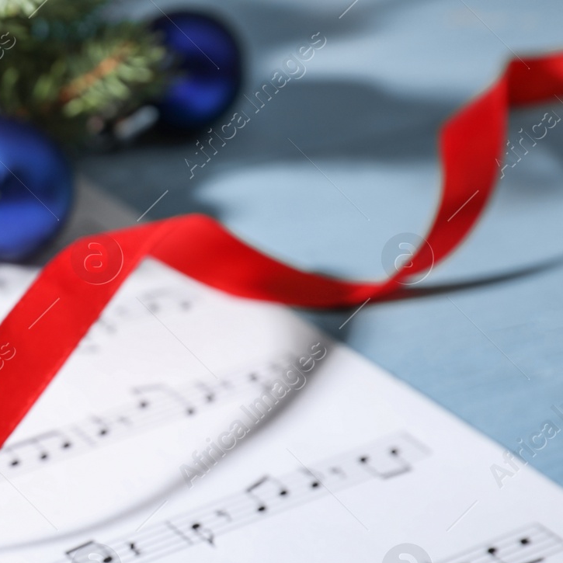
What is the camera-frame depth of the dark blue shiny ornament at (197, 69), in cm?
84.9
